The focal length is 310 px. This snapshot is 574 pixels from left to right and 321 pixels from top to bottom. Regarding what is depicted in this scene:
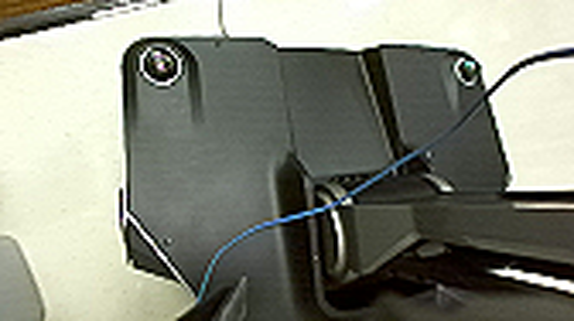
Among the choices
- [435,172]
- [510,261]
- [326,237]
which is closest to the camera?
[510,261]

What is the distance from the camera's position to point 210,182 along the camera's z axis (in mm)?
406

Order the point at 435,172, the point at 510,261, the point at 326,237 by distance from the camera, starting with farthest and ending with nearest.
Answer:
the point at 435,172
the point at 326,237
the point at 510,261

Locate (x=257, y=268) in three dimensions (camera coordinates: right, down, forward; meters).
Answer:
(-0.036, 0.134, 0.385)

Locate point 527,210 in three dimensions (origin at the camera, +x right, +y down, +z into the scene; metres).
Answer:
(0.159, 0.033, 0.204)

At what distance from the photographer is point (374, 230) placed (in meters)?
0.315

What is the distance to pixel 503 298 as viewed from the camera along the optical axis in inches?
9.25

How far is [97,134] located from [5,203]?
0.202 m

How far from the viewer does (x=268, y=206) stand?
40.9cm

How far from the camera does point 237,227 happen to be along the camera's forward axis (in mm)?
395

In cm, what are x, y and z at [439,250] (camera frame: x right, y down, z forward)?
(14.8, 8.8, 30.1)

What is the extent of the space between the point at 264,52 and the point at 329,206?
25.6 centimetres

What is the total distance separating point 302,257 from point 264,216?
0.232 ft

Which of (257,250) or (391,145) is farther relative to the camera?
(391,145)

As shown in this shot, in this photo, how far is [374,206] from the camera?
1.036 feet

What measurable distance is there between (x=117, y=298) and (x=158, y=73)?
482 millimetres

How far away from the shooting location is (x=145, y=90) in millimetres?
410

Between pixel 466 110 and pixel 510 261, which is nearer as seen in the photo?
pixel 510 261

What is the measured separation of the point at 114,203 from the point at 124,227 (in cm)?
30.7

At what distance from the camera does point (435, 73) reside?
1.887 feet

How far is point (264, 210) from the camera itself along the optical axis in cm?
40.7

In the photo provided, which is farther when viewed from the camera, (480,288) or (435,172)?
(435,172)

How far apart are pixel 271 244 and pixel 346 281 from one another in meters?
0.102
